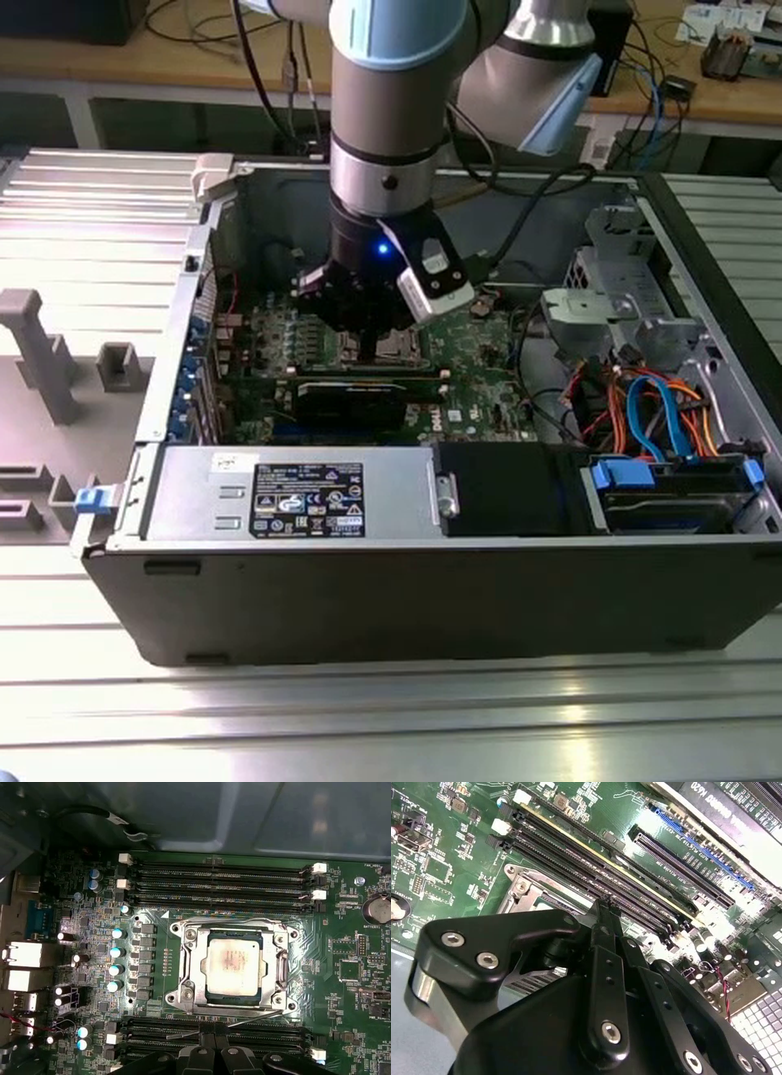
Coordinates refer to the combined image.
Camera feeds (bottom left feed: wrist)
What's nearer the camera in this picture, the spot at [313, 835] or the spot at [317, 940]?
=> the spot at [313, 835]
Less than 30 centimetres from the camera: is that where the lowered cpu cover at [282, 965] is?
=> yes
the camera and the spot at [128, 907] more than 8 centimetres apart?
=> yes
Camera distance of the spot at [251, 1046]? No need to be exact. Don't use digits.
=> eighteen centimetres
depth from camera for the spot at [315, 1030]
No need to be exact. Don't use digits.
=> nineteen centimetres
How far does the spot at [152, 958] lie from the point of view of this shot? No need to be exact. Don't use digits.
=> nineteen centimetres
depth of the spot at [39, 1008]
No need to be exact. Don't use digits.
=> eighteen centimetres
